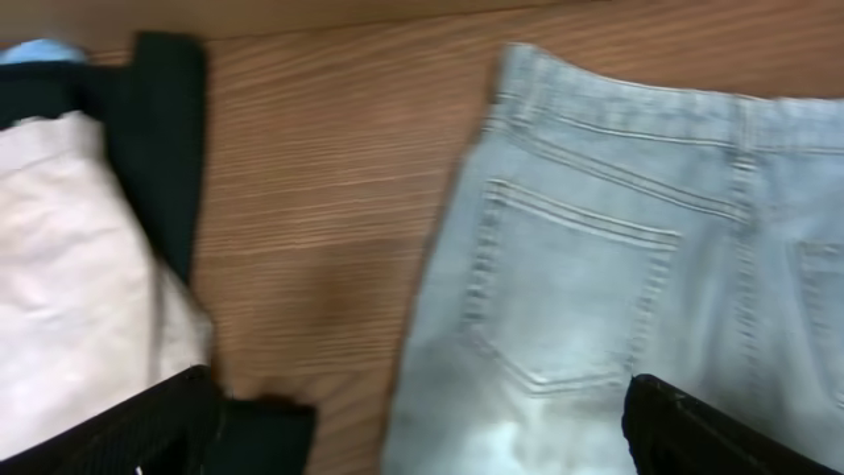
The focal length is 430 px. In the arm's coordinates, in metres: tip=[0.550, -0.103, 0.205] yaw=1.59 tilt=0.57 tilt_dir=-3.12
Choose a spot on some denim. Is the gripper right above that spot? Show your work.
Denim: pixel (637, 256)
Spot straight below the gripper: (424, 321)
Error right in the picture ≈ 0.151 m
Error up in the picture ≈ 0.046 m
Picture right, in the arm's axes = (cos(yaw), sin(yaw)) = (cos(1.59), sin(1.59)) = (-0.019, 1.000)
Picture up, in the arm's axes = (-sin(yaw), cos(yaw)) = (-1.000, -0.019)
Move = error right × picture right + error up × picture up = 0.151 × (-0.019, 1.000) + 0.046 × (-1.000, -0.019) = (-0.049, 0.150) m
Target = tip + move = (0.550, -0.103) + (-0.049, 0.150) = (0.501, 0.047) m
Length of the move = √((-0.049)² + 0.150²) = 0.158 m
Lined up (within 0.02 m)? 0.158 ≥ 0.02, so no
